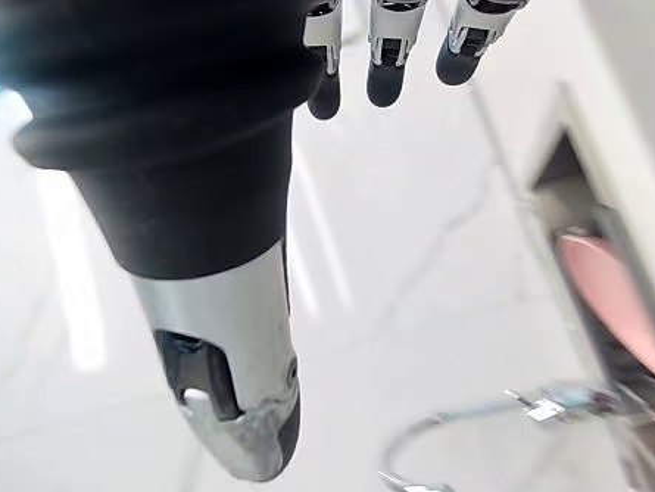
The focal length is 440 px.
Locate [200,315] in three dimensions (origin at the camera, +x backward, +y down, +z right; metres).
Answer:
(-0.066, 0.011, -0.019)

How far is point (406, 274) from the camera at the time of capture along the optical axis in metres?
0.627

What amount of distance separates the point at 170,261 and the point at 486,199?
59.4cm

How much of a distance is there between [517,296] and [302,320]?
0.286m

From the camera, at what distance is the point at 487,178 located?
1.992 feet

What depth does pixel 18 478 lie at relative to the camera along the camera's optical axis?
765mm

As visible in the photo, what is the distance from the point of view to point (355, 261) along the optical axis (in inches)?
25.33

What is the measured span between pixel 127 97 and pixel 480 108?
0.616 meters

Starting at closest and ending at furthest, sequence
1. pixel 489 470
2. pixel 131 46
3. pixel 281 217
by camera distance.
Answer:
pixel 131 46
pixel 281 217
pixel 489 470

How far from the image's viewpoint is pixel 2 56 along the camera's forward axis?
47mm

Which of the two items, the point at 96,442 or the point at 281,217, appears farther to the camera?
the point at 96,442

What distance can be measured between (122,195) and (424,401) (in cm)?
60.8

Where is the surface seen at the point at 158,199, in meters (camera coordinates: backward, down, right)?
(-0.059, -0.006, -0.023)

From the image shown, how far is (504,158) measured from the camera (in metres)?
0.575

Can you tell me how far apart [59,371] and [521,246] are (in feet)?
2.507

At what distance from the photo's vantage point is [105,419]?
0.723 meters

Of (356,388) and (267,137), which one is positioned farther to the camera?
(356,388)

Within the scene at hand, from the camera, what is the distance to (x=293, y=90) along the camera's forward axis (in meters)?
0.060

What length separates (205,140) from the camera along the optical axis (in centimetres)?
5.5

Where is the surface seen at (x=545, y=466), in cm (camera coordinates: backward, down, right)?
(-57.1, 26.3, 25.9)

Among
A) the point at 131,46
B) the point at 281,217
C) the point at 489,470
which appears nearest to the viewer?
the point at 131,46

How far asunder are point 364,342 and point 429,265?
13.8cm

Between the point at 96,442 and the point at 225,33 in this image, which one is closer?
the point at 225,33
